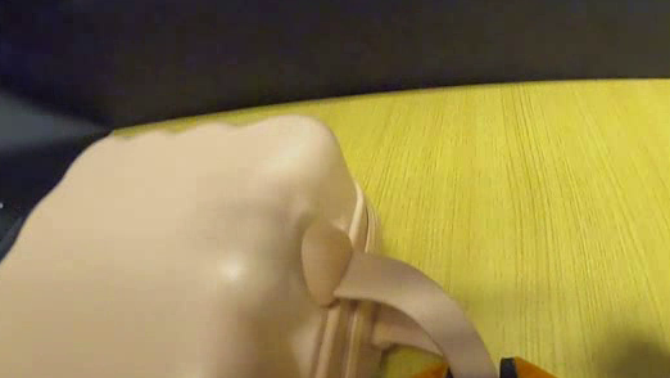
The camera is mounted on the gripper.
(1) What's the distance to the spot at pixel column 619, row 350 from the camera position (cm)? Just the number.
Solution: 17.9
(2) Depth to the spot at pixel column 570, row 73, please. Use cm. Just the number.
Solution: 35.3
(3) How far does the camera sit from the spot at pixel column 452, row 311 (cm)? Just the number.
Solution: 13.9
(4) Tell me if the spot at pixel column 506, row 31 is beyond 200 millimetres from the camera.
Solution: Yes.
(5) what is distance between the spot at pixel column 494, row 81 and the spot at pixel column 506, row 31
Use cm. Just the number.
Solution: 7.2
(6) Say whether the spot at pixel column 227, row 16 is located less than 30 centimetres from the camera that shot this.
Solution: No.
